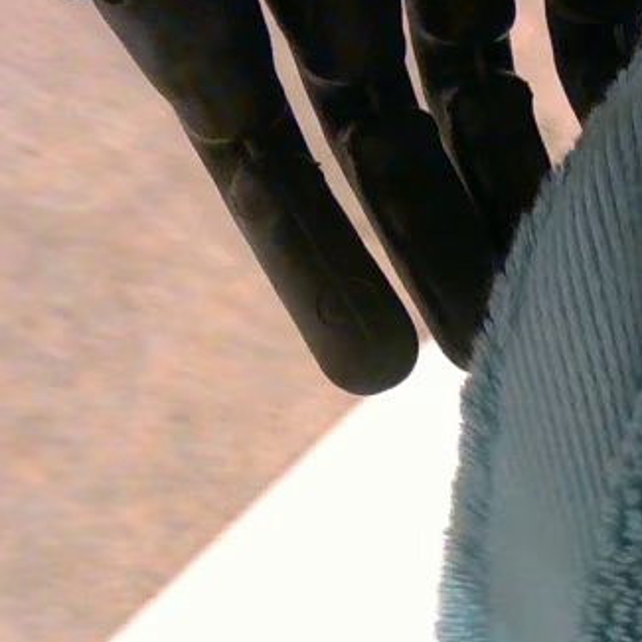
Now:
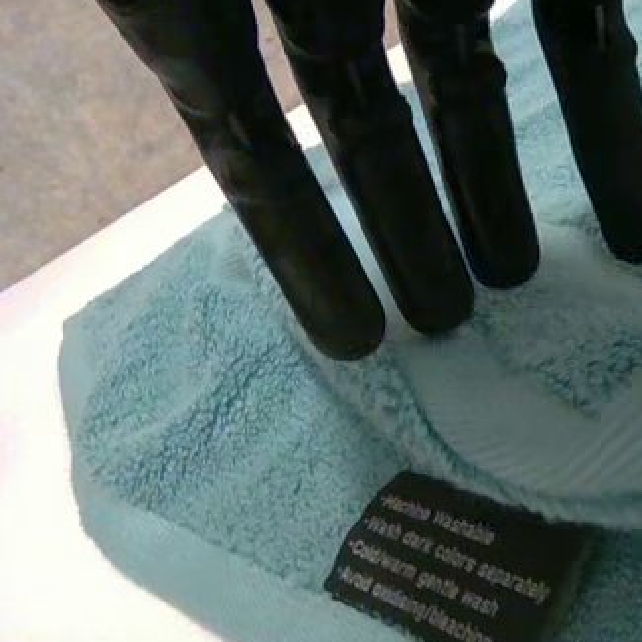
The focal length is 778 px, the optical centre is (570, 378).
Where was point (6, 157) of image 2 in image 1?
[66, 565]
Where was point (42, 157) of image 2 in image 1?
[95, 557]
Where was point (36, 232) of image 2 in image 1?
[95, 620]
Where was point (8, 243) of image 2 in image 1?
[72, 636]
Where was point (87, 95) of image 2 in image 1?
[127, 498]
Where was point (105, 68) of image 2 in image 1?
[140, 473]
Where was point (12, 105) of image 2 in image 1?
[68, 523]
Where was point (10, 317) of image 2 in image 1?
out of view
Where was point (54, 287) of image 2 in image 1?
out of view
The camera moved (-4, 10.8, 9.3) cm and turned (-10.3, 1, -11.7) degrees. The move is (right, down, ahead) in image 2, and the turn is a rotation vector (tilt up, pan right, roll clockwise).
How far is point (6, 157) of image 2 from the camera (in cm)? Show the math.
Match in image 1: (66, 565)
Lens distortion: too large to triangulate
Depth by eye ≈ 54.0 cm
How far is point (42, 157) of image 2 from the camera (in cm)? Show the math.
Match in image 1: (95, 557)
Lens distortion: too large to triangulate
Depth by eye ≈ 54.8 cm
